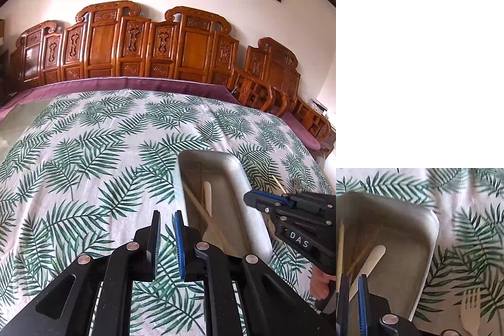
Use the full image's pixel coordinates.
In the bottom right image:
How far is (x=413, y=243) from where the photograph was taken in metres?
0.241

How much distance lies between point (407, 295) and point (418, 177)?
20.5 cm

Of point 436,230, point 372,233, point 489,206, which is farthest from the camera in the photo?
point 489,206

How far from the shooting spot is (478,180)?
33.7cm

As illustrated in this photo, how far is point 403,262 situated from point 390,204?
69 mm

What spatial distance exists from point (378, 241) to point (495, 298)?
0.163 m

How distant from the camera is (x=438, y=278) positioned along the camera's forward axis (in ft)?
0.747

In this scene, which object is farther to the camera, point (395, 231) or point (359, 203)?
point (395, 231)

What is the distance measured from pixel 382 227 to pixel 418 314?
114 millimetres

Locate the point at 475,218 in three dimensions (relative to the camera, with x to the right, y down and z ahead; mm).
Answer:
(86, -47, 284)

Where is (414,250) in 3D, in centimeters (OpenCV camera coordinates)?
(-0.6, -0.1, 23.7)

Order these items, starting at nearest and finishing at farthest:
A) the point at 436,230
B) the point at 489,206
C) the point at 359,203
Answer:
the point at 436,230, the point at 359,203, the point at 489,206

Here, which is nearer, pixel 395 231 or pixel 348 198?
pixel 348 198

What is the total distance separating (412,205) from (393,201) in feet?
0.070

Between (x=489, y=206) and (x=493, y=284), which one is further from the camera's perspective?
(x=489, y=206)

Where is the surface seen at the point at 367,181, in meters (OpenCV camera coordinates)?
(-0.083, -0.116, 0.300)

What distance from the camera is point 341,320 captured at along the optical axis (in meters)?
0.078

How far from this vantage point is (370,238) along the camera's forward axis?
0.236m

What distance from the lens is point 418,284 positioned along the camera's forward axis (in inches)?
8.56

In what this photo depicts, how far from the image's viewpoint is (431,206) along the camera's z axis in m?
0.285

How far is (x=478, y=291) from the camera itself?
226 mm

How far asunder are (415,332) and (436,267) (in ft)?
0.521

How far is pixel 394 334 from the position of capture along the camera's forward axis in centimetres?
7.6
